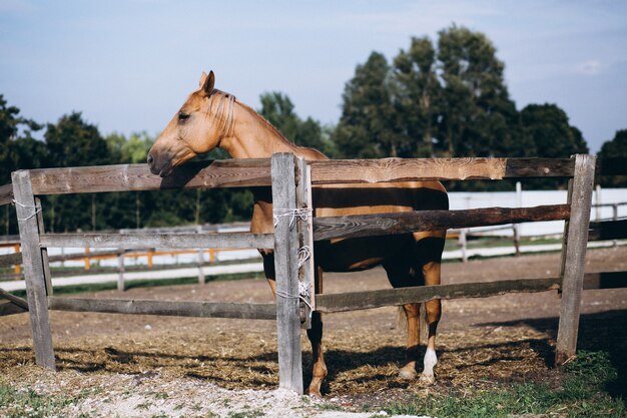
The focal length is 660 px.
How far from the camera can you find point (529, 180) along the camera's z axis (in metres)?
47.6

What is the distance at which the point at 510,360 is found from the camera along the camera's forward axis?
6531 millimetres

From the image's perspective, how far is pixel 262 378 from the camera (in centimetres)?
608

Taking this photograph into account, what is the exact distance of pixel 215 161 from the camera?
17.2 feet

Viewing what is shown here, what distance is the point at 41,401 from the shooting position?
505 cm

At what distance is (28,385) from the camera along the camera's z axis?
5590 millimetres

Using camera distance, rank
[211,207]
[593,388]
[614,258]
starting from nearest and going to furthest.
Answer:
[593,388]
[614,258]
[211,207]

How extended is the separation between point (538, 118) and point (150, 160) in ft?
181

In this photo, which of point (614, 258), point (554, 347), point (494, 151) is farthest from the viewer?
point (494, 151)

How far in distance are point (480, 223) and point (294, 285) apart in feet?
6.19

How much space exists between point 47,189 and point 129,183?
928 mm

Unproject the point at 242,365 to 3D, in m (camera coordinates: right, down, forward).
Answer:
(-0.73, 1.62, 6.83)

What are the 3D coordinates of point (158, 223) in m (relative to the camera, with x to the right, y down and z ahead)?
(-7.25, 0.66, 30.80)

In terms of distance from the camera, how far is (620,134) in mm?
51875

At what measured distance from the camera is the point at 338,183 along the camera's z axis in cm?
529

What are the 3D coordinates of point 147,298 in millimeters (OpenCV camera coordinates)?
(-3623, 1948, 14375)

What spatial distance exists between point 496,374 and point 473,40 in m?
49.2

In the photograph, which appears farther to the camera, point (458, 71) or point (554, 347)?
point (458, 71)

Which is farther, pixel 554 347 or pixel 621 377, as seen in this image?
pixel 554 347

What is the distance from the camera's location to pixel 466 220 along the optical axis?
18.5 ft

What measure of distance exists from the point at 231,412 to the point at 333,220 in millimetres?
1573

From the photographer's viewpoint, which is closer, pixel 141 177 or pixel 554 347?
pixel 141 177

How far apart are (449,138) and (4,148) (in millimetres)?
36457
